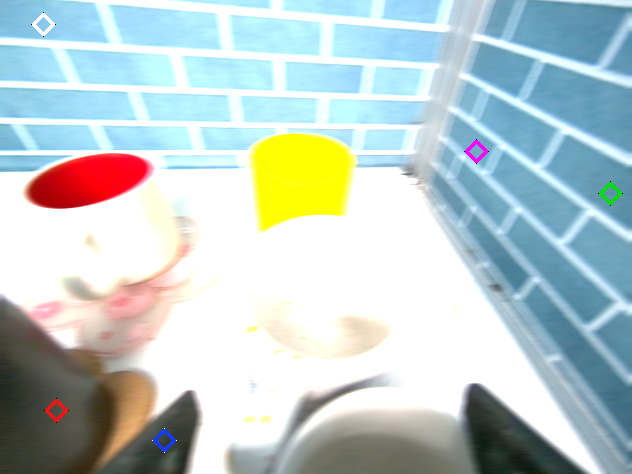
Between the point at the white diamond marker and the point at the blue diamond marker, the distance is 450 millimetres.
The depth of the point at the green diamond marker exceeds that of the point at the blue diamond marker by 138 millimetres.
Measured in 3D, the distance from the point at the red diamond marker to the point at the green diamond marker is 388 millimetres.
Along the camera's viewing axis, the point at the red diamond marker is 123 millimetres out.
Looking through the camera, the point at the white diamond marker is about 316 millimetres away.
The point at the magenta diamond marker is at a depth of 364 millimetres.
